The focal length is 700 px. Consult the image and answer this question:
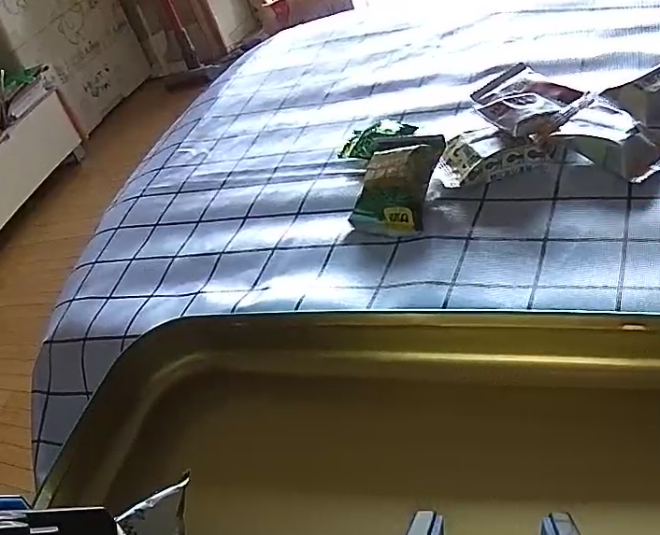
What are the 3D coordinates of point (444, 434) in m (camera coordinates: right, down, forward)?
(0.046, 0.068, 0.274)

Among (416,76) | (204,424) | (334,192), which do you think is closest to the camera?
(204,424)

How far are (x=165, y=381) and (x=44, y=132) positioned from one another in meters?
2.346

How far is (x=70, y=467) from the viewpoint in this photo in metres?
0.311

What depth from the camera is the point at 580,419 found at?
25.4 cm

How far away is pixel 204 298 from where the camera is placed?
0.411 meters

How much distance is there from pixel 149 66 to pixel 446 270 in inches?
117.43

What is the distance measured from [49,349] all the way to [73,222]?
184.6 centimetres

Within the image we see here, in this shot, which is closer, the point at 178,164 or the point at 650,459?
the point at 650,459

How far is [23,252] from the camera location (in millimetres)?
2167

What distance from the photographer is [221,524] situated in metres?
0.283

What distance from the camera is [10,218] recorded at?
7.490 feet

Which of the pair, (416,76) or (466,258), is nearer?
(466,258)

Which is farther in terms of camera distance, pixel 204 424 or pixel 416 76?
pixel 416 76

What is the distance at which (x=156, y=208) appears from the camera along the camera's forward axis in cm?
52.0

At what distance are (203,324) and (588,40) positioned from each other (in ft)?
1.150

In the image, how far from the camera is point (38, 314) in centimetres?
181.3

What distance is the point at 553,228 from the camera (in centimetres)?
34.5

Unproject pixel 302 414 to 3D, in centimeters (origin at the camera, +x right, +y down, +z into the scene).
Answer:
(-1.3, 6.6, 31.3)

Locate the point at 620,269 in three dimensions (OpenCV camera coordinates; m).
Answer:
(0.135, -0.001, 0.307)

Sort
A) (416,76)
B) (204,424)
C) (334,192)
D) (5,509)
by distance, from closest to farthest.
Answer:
(5,509) < (204,424) < (334,192) < (416,76)

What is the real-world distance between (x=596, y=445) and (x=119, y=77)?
3000 millimetres

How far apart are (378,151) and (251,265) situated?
4.01 inches
